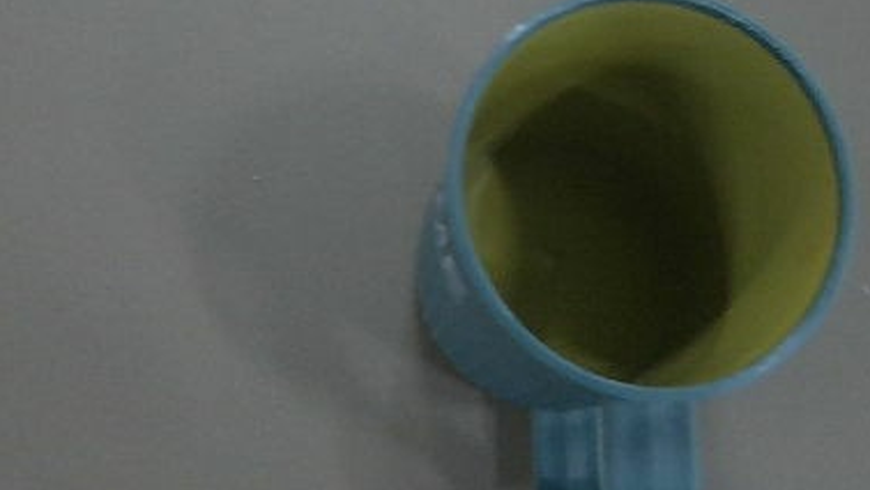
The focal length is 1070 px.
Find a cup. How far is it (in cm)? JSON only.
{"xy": [640, 226], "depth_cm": 30.2}
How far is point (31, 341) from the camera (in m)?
0.272
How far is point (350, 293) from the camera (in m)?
0.287
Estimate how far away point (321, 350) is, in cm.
28.1
